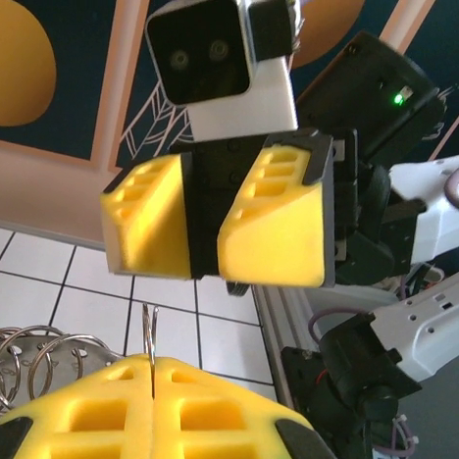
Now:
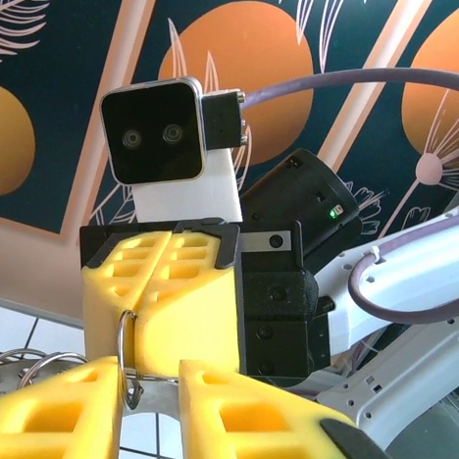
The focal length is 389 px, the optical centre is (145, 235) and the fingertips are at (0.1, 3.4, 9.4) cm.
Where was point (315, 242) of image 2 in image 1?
[383, 134]
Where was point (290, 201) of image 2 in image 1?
[351, 95]
